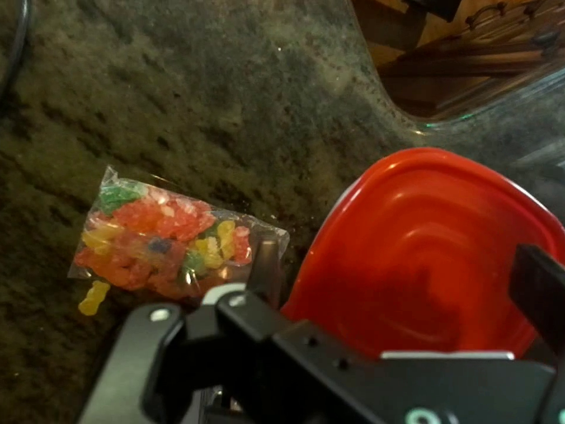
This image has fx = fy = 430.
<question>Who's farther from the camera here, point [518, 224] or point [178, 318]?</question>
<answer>point [518, 224]</answer>
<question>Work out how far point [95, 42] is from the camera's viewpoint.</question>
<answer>28.4 centimeters</answer>
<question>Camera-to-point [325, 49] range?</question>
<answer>29.5 centimeters</answer>
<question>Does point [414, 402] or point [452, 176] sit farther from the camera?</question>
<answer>point [452, 176]</answer>
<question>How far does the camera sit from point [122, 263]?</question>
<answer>31.0 centimeters</answer>
